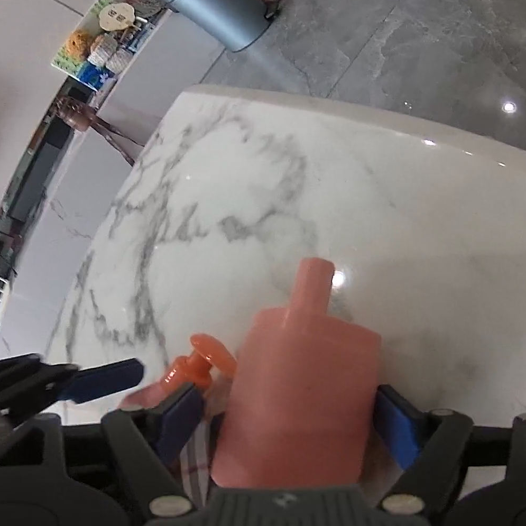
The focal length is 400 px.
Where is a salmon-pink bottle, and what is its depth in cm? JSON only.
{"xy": [295, 425], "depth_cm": 11.3}
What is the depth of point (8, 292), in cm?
147.3
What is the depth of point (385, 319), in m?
0.177
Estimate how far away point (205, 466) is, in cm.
19.4
